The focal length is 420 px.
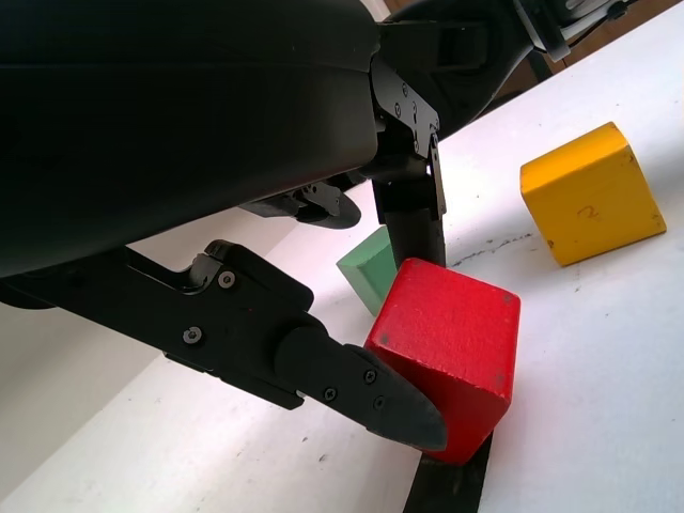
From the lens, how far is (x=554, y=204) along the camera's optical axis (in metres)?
0.181

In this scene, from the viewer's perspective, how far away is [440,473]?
143 mm

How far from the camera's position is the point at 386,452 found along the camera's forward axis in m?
0.167

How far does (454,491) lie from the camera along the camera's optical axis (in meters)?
0.135

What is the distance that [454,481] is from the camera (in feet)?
0.451

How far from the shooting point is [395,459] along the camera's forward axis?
16.1 cm

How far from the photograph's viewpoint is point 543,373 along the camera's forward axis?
0.499 feet

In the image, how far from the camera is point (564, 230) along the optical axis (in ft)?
0.607

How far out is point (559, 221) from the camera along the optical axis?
184 mm

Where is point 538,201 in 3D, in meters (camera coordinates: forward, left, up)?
(0.182, -0.086, 0.023)
